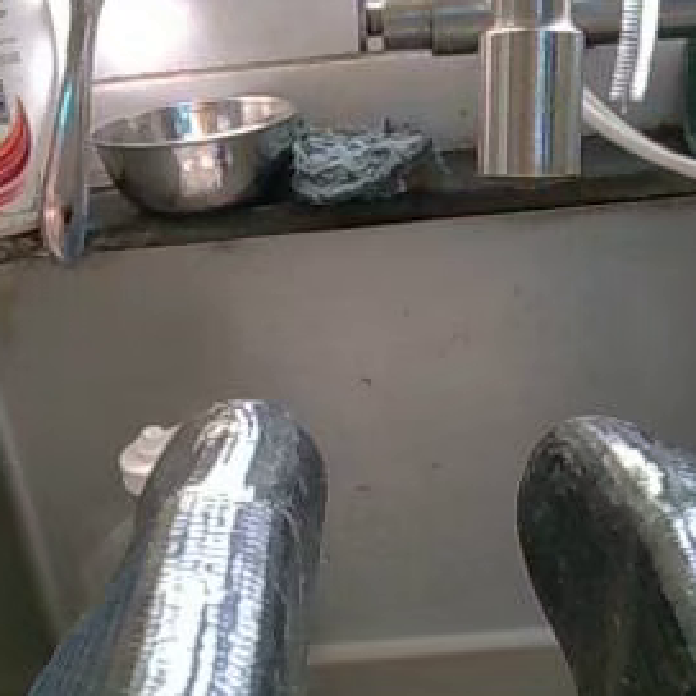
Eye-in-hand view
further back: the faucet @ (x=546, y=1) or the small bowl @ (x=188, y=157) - The small bowl
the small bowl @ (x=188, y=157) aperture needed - 7.7 cm
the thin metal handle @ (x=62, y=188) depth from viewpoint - 41.1 cm
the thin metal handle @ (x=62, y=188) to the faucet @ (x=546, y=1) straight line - 24.6 cm
